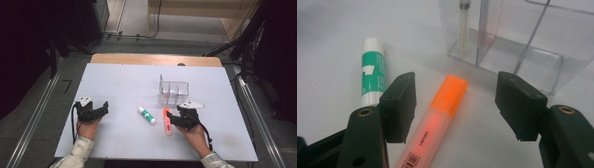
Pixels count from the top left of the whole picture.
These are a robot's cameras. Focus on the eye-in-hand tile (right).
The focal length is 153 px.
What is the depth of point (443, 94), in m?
0.146
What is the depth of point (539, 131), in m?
0.074
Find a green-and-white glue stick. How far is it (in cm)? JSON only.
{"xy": [372, 70], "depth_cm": 16.2}
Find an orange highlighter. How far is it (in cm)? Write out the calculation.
Pixel: (437, 119)
Edges: (422, 119), (445, 132)
Size in the image = √((445 - 422)² + (132 - 119)²) = 26 px
Physical size ≈ 2.3 cm
Depth = focal length · physical size / size in the image = 153 · 2.3 / 26 = 13.5 cm
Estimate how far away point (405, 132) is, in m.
0.078
